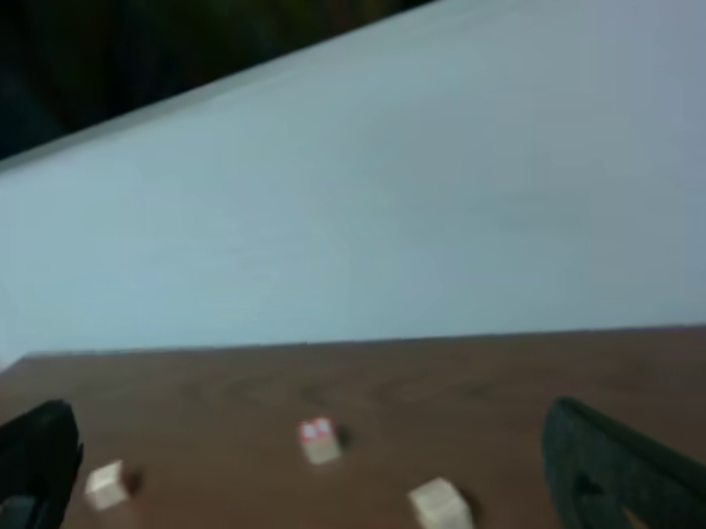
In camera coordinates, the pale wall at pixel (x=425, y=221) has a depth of 58.2 cm.
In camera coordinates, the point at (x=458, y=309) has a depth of 61.5 cm.
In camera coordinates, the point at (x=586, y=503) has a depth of 8.4 cm.
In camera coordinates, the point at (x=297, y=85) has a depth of 56.6 cm.
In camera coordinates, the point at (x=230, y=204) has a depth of 66.6 cm.
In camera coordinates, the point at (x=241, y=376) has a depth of 64.9 cm.
